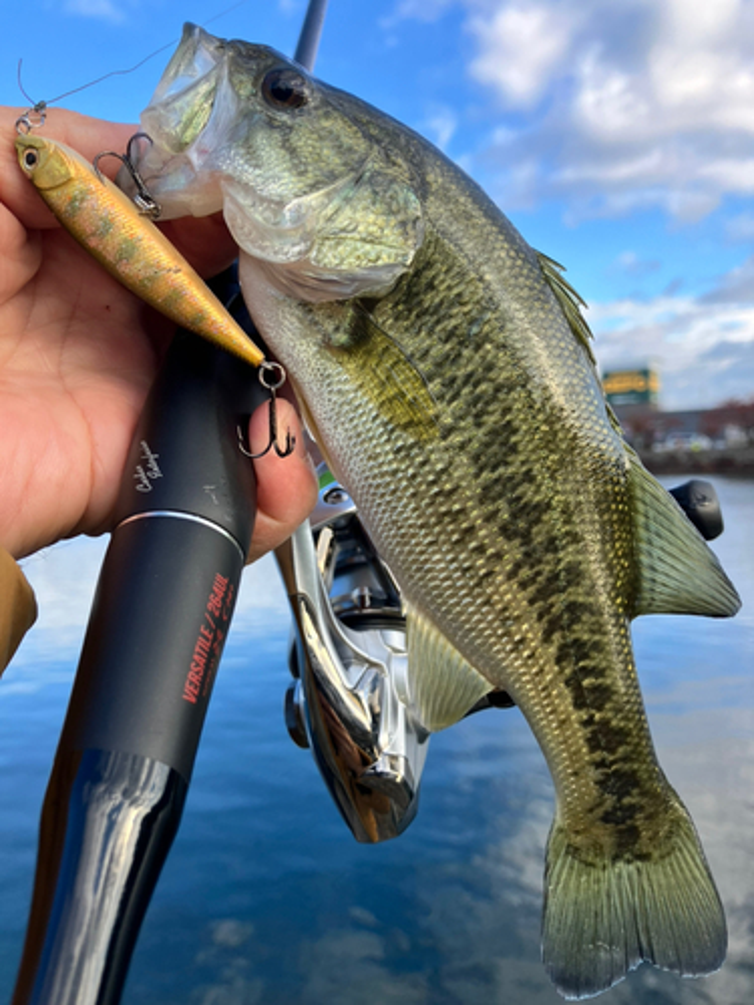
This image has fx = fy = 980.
If I'm looking through this camera, how far away is the spot at (x=280, y=137) in centimeters? Answer in a sentence.
The z-distance from the camera to the spot at (x=280, y=137) is 19.4 centimetres.
What's the spatial distance between the spot at (x=115, y=242) and the fishing lure at (x=127, y=242) in centimeters? Reply in plain English.
Straight-line distance, the spot at (x=115, y=242) to the fishing lure at (x=127, y=242): 0.2 centimetres.
what is distance of the fishing lure at (x=127, y=242) to the camera
Give it in centimeters. Answer in a sentence.
The fishing lure at (x=127, y=242) is at a depth of 18.0 centimetres.
I want to know how far the spot at (x=115, y=242) is from the camera. Give it in centimeters. Answer in a sentence.
The distance from the camera to the spot at (x=115, y=242) comes out to 18.0 centimetres.
What's the range from the camera to the spot at (x=417, y=405) in centimeters? Answer in a sentence.
From the viewpoint of this photo, the spot at (x=417, y=405) is 18.8 centimetres away.
Checking: how far is the spot at (x=9, y=230) from my camera right now in centimeters? Answer in a sentence.
The spot at (x=9, y=230) lies at roughly 19.7 centimetres from the camera.
